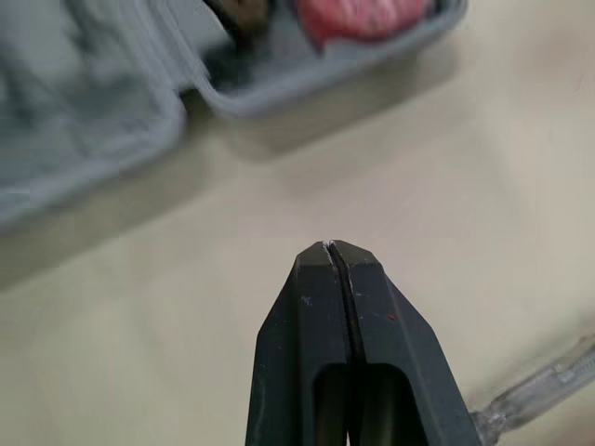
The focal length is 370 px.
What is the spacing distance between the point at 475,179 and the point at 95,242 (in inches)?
5.90

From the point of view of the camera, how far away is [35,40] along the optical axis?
0.136 m

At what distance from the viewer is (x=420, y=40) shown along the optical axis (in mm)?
147

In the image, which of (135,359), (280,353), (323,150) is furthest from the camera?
(323,150)

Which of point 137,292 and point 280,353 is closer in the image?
point 280,353

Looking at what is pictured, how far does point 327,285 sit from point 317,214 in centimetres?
7.3

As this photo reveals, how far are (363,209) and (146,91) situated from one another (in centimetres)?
9.5

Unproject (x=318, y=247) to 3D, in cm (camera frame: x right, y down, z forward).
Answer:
(0.4, 0.6, 8.5)

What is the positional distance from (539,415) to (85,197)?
0.606 ft

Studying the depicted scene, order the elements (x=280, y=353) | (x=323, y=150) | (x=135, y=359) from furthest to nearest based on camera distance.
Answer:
(x=323, y=150), (x=135, y=359), (x=280, y=353)

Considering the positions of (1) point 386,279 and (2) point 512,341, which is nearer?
(1) point 386,279

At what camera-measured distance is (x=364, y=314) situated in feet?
0.208

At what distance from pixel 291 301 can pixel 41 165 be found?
4.12 inches

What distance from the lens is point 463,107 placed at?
157mm

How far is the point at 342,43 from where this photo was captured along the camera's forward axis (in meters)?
0.140

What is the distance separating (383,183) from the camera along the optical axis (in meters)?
0.147

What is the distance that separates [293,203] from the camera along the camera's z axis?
0.461ft

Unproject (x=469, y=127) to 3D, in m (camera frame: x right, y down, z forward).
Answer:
(0.073, -0.041, 0.156)

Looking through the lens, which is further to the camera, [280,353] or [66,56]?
[66,56]

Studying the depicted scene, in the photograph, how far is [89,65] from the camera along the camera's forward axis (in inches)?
5.41

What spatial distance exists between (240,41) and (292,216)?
7.1 cm

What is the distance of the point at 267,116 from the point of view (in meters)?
0.143

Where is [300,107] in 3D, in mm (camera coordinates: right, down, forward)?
(1, -46, 145)
